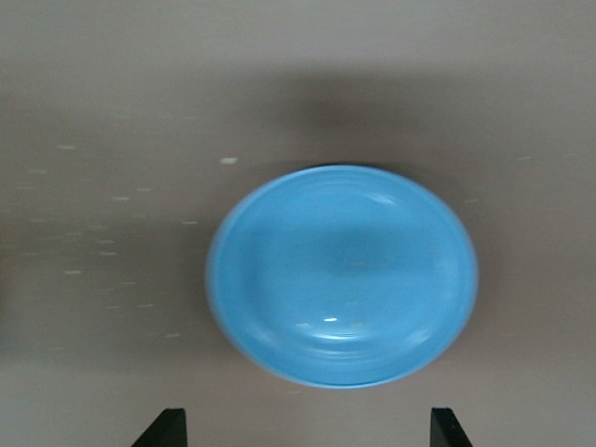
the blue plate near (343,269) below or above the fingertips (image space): above
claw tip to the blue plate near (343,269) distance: 18 cm
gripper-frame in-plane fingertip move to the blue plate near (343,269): right by 2 cm, up by 4 cm
